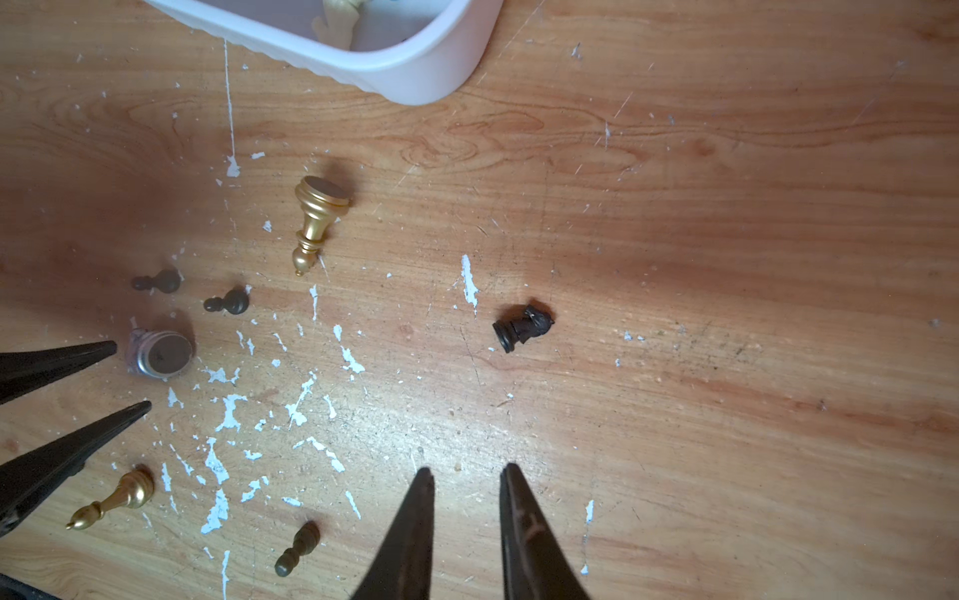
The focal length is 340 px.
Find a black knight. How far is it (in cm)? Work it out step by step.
Location: (523, 327)
Endpoints: (498, 339), (548, 314)
Span in the image = sqrt((548 - 498)**2 + (339 - 314)**2) = 56 px
Physical span ~ 3.1 cm
Distance = focal length * physical span / span in the image = 340 * 3.1 / 56 = 18.8 cm
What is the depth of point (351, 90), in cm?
20.6
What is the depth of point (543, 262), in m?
0.189
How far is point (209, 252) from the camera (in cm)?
23.4
